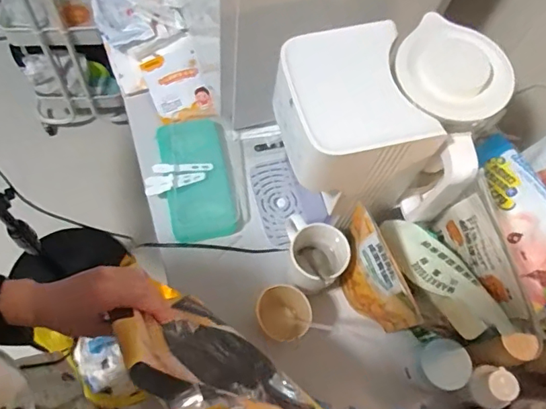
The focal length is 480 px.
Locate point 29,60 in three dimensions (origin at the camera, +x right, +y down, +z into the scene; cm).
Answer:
(-66.8, -39.6, 128.7)

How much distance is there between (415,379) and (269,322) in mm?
214

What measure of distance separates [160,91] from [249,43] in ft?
0.825

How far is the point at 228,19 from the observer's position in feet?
1.947

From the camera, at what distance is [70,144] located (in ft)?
5.481

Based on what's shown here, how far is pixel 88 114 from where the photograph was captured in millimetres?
1525

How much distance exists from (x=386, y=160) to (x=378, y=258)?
5.20 inches

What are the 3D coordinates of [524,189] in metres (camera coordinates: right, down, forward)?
(0.322, -0.018, 0.650)

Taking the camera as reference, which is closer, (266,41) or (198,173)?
(266,41)

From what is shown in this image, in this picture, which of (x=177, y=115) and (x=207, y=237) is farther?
(x=177, y=115)

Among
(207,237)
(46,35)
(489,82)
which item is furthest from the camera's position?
(46,35)

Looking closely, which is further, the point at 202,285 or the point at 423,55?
the point at 202,285

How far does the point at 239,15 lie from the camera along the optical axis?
23.18 inches

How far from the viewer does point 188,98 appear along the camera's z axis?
2.729ft

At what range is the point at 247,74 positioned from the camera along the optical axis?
69.6 cm

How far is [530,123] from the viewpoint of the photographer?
80.3 centimetres

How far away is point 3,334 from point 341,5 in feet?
1.844

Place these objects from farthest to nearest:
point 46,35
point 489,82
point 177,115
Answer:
point 46,35 > point 177,115 > point 489,82

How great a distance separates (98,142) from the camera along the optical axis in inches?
64.91

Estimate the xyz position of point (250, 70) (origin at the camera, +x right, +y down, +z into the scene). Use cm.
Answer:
(-3.4, -19.0, 69.2)

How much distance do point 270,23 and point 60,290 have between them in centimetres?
41.0

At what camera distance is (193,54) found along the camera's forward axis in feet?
2.823

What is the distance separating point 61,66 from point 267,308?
104.0cm
